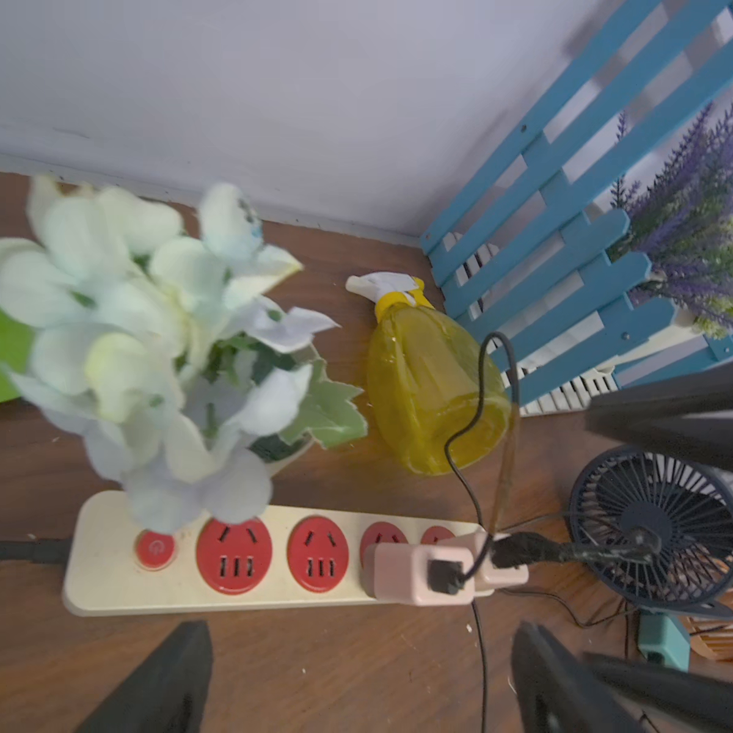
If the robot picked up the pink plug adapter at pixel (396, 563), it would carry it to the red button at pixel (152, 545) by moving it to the left in the frame.
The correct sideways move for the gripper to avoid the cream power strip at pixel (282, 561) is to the right.
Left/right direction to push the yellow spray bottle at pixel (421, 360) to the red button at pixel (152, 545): left.
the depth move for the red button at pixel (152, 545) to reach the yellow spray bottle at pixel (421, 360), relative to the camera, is farther
